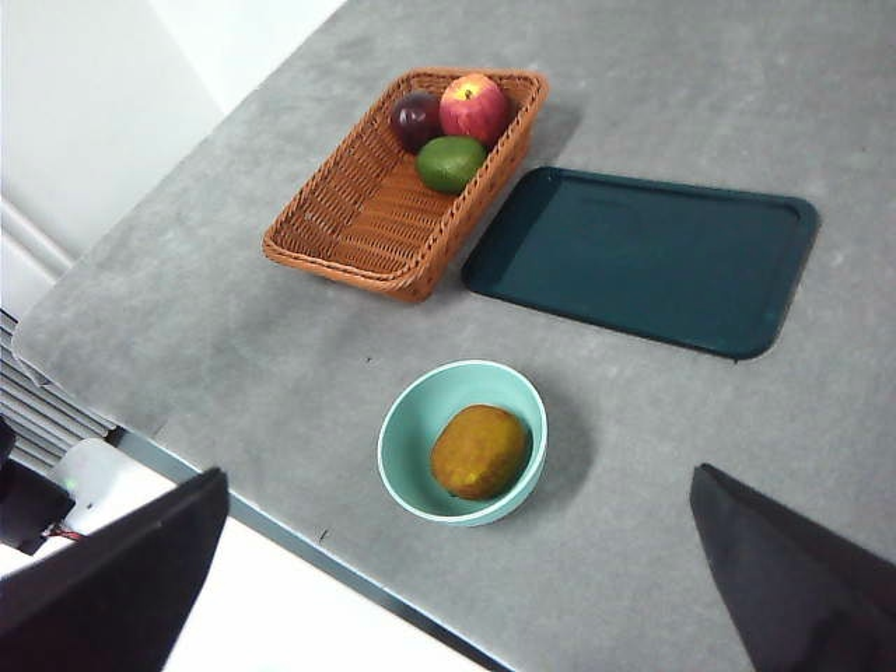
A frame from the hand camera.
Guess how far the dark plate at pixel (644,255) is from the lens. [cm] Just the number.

53.2

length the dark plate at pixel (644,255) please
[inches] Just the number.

10.6

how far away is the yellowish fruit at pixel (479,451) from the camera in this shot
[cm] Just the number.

42.5

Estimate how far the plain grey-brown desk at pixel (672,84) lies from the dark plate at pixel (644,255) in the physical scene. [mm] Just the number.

237

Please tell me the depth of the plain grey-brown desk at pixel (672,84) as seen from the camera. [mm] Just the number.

656

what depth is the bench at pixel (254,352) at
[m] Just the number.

0.613

